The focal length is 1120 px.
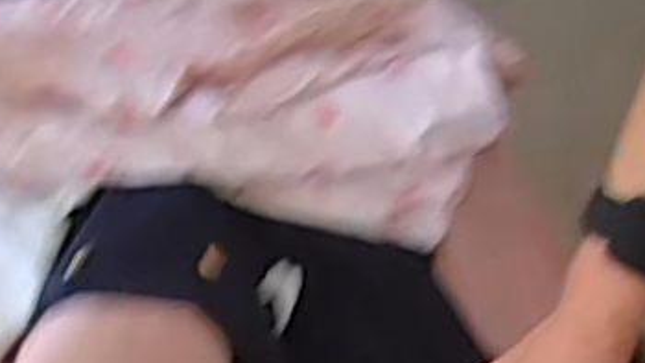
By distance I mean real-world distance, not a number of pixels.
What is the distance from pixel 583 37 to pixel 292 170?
0.907m

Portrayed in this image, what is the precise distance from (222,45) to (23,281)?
0.708 feet

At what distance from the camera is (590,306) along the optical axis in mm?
506

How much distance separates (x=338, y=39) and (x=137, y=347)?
33.1 cm

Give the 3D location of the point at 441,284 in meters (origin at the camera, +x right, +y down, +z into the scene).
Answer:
(0.080, 0.069, 0.747)

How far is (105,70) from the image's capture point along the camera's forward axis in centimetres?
76.0

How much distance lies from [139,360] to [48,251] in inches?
6.36

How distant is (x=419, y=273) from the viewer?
0.740m

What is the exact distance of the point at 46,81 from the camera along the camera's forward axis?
748 mm

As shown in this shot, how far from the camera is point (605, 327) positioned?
0.503m

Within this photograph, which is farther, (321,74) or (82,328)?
(321,74)

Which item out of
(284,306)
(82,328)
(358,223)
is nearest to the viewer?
(82,328)

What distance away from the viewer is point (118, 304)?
1.979ft

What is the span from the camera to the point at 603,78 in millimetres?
1475

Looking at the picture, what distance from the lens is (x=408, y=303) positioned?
2.387ft

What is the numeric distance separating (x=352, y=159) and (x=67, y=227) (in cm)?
19.3

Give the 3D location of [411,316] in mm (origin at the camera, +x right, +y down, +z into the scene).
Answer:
(58, 88, 725)

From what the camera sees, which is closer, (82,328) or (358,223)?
(82,328)

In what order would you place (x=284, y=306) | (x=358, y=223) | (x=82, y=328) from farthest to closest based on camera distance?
(x=358, y=223) > (x=284, y=306) > (x=82, y=328)

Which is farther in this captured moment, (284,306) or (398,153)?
(398,153)

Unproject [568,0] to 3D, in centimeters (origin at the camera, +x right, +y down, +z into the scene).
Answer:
(36.0, -26.3, 165.4)

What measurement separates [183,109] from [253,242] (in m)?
0.111

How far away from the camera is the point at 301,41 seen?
797 millimetres
